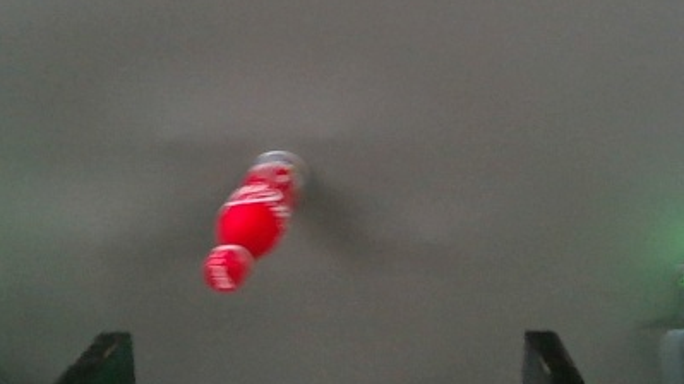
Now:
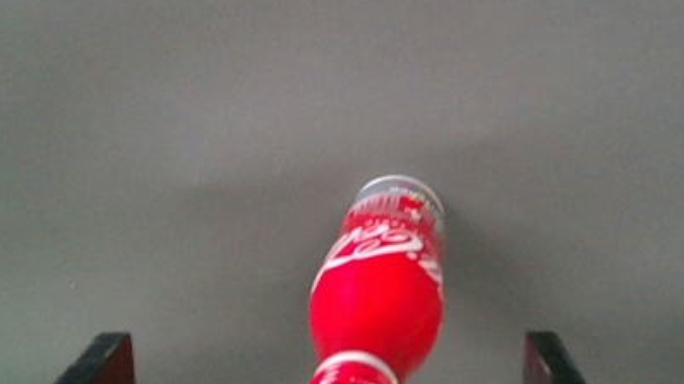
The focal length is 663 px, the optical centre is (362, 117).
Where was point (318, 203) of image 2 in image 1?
[235, 160]
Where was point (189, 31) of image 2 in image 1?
[170, 55]
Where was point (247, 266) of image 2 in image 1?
[191, 190]
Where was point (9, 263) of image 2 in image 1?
[48, 171]
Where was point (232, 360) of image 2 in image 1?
[177, 242]
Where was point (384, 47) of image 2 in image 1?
[282, 80]
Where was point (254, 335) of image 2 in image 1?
[192, 229]
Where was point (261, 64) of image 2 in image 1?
[210, 79]
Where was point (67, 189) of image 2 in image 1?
[88, 133]
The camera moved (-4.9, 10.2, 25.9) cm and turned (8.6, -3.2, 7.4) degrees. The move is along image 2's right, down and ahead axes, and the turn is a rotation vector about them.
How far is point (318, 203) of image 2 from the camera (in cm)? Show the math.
Same point in image 1: (235, 160)
Lens distortion: small
With the camera's turn undone = (235, 160) rotated by (-8.6, 3.2, -7.4) degrees = (284, 275)
Shift in y = 275 − 203 = 72 px
Pixels from centre = 275 − 117 = 158 px
Depth = (focal length × move down − pixels from centre × move ahead) / shift = (663 × 10.2 − 158 × 25.9) / 72 = (6762.6 − 4092.2) / 72 = 2670.4 / 72 = 37.1 cm
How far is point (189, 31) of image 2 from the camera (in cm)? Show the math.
Same point in image 1: (170, 55)
Lens distortion: small
With the camera's turn undone = (170, 55) rotated by (-8.6, 3.2, -7.4) degrees = (210, 177)
Shift in y = 177 − 31 = 146 px
Pixels from centre = 177 − 117 = 60 px
Depth = (focal length × move down − pixels from centre × move ahead) / shift = (663 × 10.2 − 60 × 25.9) / 146 = (6762.6 − 1554) / 146 = 5208.6 / 146 = 35.7 cm
